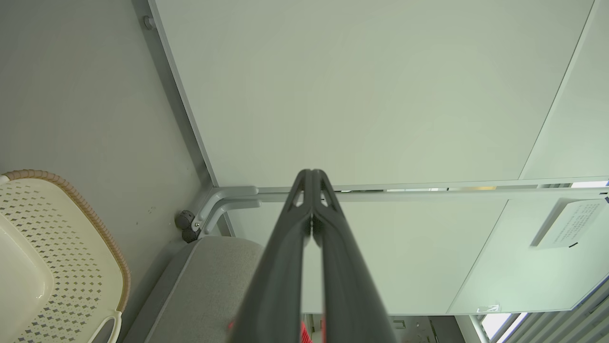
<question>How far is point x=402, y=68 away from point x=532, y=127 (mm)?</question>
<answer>approx. 485 millimeters</answer>
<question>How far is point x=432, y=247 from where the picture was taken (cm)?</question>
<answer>approx. 105.0 centimeters</answer>
